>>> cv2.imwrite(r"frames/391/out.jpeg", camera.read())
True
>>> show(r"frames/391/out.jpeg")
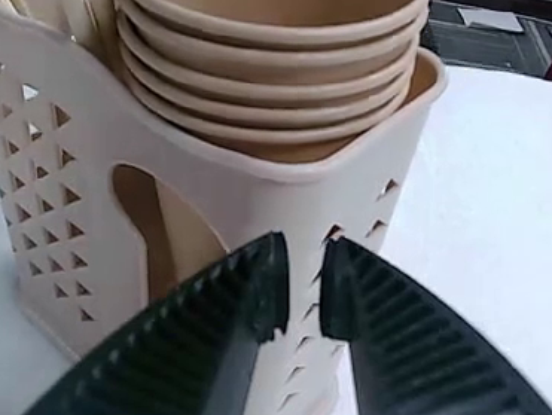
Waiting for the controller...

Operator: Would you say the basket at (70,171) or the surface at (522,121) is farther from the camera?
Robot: surface at (522,121)
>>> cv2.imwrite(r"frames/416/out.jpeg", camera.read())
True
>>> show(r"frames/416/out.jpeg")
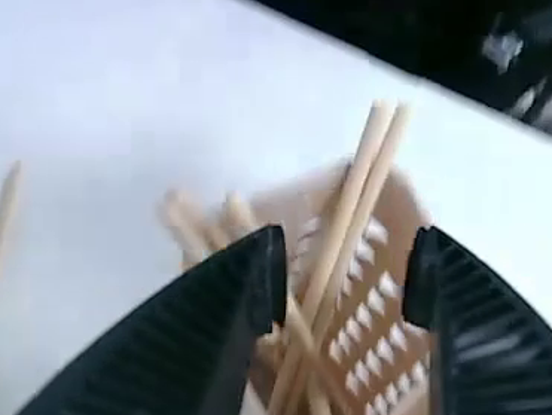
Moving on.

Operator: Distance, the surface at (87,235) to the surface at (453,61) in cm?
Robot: 47.5
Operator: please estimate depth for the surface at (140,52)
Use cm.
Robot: 42.0
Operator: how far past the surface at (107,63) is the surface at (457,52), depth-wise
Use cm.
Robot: 27.6
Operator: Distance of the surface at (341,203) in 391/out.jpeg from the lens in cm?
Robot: 16.0
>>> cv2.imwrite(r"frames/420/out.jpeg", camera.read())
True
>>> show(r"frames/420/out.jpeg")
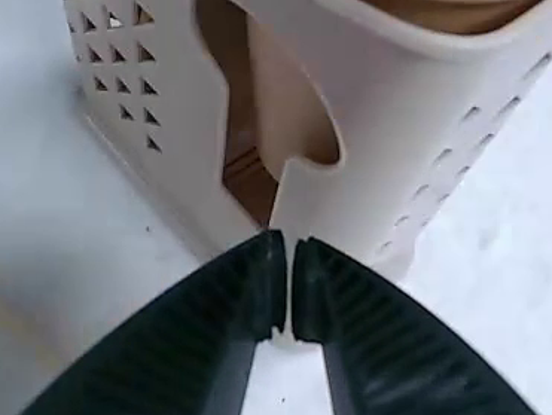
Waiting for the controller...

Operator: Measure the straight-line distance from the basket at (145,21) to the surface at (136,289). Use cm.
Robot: 10.3
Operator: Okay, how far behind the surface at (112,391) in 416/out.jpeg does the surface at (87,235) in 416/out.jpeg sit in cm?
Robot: 26.2
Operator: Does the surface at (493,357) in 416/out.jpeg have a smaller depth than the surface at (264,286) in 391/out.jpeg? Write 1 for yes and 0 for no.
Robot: 1
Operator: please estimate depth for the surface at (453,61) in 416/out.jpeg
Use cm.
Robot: 69.7
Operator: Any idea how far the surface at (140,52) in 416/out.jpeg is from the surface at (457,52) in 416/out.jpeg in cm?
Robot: 39.2
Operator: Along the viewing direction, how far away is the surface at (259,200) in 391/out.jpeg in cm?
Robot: 14.9
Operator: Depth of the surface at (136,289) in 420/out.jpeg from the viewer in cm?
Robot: 24.1
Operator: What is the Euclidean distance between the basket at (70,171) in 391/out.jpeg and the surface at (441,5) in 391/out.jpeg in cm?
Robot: 194.3
